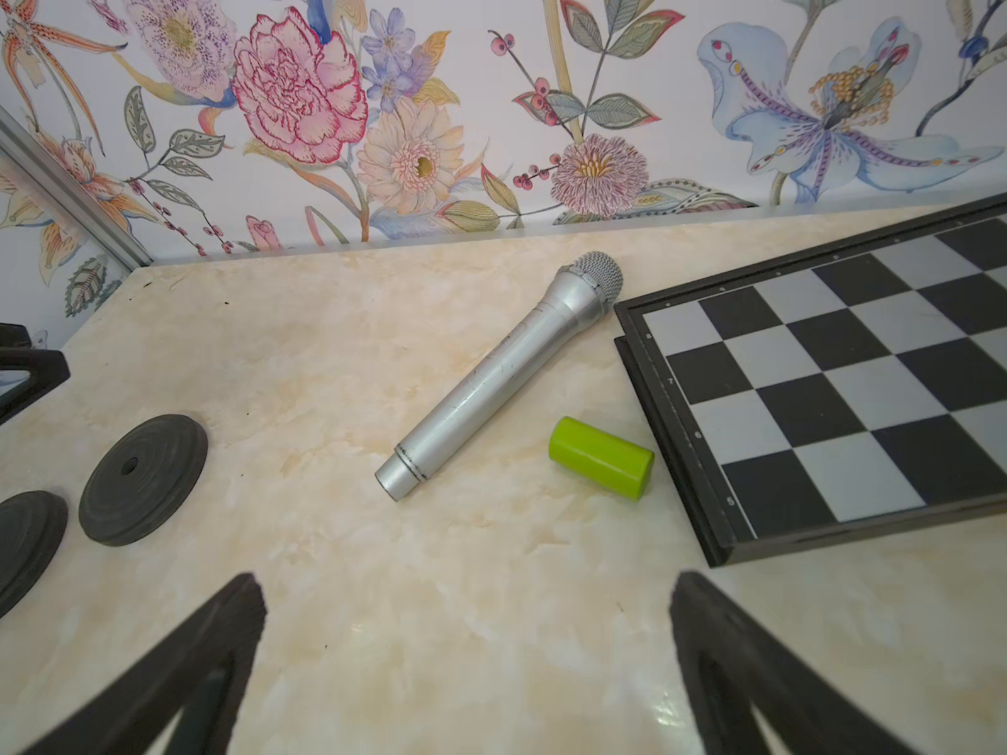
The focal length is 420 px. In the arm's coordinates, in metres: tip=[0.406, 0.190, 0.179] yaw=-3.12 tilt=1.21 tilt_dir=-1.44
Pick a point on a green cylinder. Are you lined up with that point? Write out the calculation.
Green cylinder: pixel (601, 457)
Spot straight below the gripper: (558, 696)
Gap right in the image ~ 0.044 m
Gap up in the image ~ 0.105 m
Image right, in the arm's axes = (cos(yaw), sin(yaw)) = (cos(-3.12), sin(-3.12)) = (-1.000, -0.022)
Image up, in the arm's axes = (-sin(yaw), cos(yaw)) = (0.022, -1.000)
Move = gap right * image right + gap up * image up = 0.044 * (-1.000, -0.022) + 0.105 * (0.022, -1.000) = (-0.042, -0.106) m
Target = tip + move = (0.406, 0.190) + (-0.042, -0.106) = (0.364, 0.084) m
Length of the move = sqrt((-0.042)**2 + (-0.106)**2) = 0.114 m
Lined up (within 0.02 m)? 0.114 >= 0.02, so no
